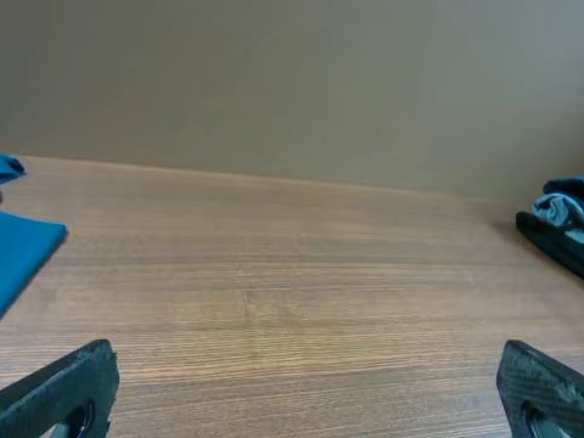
[INFO] the spot at (x=270, y=132) camera depth (mm): 605
[INFO] the spot at (x=15, y=389) compared to the spot at (x=152, y=116), nearer: spot at (x=15, y=389)
[INFO] closer to camera (the spot at (x=149, y=410) vs the spot at (x=116, y=24)): spot at (x=149, y=410)
[INFO] sensor-to-spot at (x=355, y=22) distance (mm): 544
[INFO] distance from camera to the spot at (x=358, y=225) (mm): 551
[INFO] distance between the spot at (x=355, y=22) and the spot at (x=15, y=389) (mm): 579
